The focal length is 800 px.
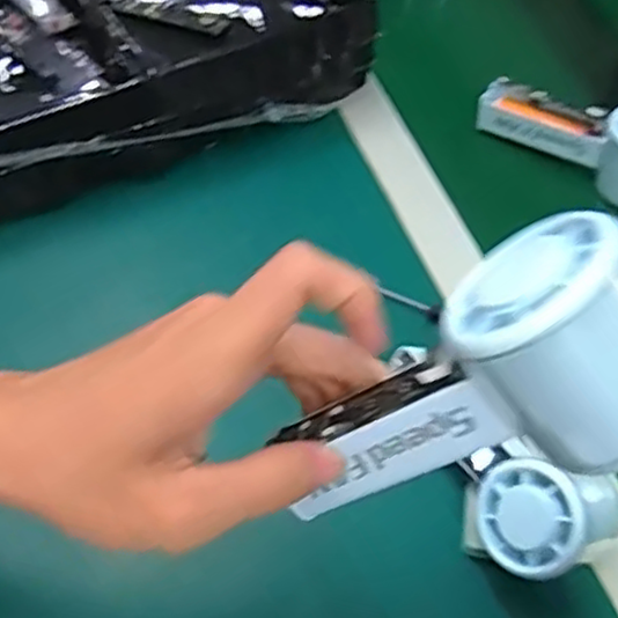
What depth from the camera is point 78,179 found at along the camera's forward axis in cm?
55.8

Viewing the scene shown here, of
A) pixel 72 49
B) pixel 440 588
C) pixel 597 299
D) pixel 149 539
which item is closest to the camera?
pixel 597 299

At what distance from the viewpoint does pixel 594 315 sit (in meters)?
0.208

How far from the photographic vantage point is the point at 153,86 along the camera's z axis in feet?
1.769

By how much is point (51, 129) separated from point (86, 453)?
328 mm

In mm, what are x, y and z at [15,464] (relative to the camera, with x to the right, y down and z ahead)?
(-94, 50, 258)

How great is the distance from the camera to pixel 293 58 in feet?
1.912

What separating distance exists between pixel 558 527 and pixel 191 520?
0.210 meters

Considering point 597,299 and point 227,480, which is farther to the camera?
point 227,480

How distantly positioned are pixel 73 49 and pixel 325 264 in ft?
1.414

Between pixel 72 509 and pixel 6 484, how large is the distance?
0.025 meters

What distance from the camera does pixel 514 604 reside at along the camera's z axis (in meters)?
0.422

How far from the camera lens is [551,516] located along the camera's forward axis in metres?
0.384

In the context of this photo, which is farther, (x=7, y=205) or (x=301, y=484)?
(x=7, y=205)

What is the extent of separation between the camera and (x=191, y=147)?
585mm

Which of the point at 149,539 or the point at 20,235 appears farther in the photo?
the point at 20,235

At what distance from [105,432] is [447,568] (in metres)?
0.257

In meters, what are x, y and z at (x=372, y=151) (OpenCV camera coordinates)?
(0.050, -0.125, 0.642)

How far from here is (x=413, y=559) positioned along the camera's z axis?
44.5 centimetres

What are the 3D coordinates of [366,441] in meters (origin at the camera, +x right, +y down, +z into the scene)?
(0.019, 0.045, 0.270)

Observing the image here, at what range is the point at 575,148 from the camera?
60.2 centimetres

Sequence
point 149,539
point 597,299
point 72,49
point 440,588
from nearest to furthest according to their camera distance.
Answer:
point 597,299 → point 149,539 → point 440,588 → point 72,49

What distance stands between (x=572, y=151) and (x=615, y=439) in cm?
42.7
